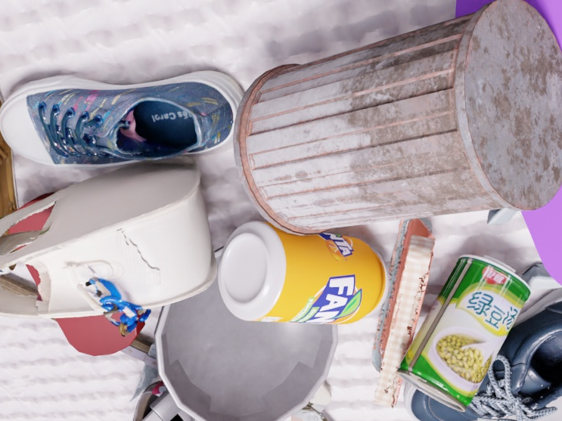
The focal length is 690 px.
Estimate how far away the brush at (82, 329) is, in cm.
70.6
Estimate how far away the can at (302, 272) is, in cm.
58.6
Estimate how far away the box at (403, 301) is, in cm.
63.1
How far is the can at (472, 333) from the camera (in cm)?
59.0
